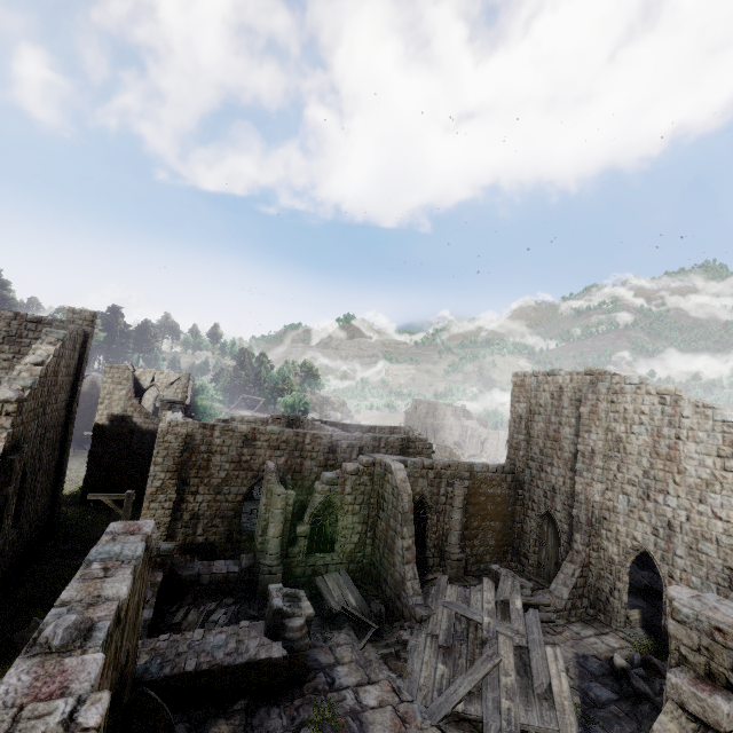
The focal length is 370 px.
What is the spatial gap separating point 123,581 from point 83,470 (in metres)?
44.4

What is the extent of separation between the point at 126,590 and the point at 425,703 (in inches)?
424

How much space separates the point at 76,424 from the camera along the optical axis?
47.2m

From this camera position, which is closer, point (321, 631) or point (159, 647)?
point (159, 647)

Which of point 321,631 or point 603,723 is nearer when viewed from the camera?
point 603,723

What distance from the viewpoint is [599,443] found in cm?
1830

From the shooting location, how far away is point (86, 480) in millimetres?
28016

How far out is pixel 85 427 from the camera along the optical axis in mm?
47188

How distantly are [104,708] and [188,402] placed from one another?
47633 mm

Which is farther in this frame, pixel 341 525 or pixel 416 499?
pixel 416 499

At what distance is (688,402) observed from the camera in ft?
51.0

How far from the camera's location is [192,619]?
13.3m

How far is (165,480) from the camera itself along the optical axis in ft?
59.3

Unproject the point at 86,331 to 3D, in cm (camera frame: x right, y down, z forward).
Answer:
(-1690, -211, 2212)

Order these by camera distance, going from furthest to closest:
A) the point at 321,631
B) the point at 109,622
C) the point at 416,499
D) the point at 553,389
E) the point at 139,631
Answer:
the point at 553,389 > the point at 416,499 > the point at 321,631 > the point at 139,631 > the point at 109,622

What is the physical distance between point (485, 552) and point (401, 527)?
863 centimetres

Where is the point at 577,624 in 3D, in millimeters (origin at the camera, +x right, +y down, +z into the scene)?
(9639, 11781, 16719)

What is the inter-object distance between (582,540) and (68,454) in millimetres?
29338

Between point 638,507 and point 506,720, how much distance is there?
11.1m

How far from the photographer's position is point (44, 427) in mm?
17984

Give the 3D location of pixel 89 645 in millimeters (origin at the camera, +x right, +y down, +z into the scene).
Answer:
(-2979, 3004, 3947)

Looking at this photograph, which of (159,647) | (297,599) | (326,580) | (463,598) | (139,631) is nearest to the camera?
(139,631)

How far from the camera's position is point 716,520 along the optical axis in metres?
14.2
